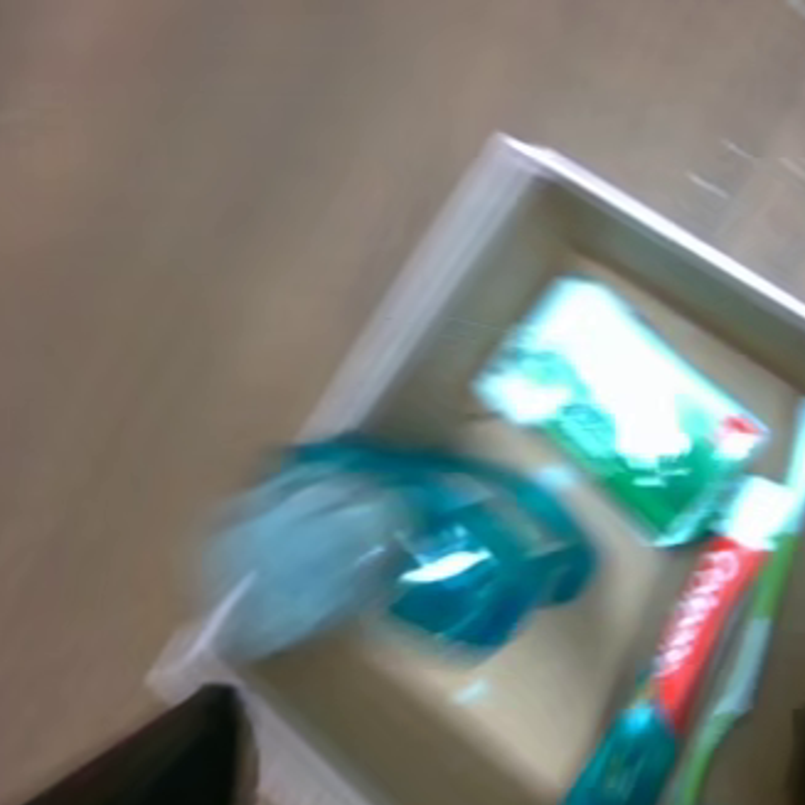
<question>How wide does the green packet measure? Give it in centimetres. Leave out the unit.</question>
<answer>5.1</answer>
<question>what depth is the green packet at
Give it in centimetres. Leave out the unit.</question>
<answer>28.0</answer>
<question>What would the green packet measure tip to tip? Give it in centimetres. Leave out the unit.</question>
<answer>9.5</answer>
